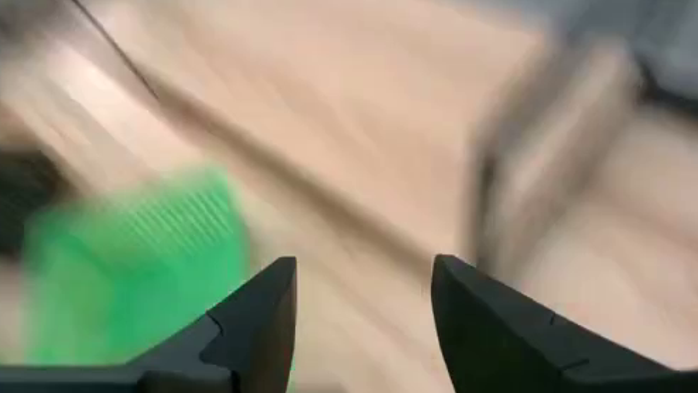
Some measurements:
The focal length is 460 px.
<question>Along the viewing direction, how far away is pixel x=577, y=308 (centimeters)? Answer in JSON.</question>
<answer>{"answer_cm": 28.4}</answer>
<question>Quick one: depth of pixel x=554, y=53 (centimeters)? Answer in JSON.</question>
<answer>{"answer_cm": 31.8}</answer>
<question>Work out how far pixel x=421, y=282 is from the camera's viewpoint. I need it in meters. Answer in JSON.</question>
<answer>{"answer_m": 0.310}</answer>
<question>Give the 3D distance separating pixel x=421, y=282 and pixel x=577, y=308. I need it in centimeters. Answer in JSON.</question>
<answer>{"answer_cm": 9.4}</answer>
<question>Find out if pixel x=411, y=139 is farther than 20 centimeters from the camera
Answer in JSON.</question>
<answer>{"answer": true}</answer>
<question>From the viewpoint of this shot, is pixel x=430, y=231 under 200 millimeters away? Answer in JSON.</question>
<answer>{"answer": false}</answer>
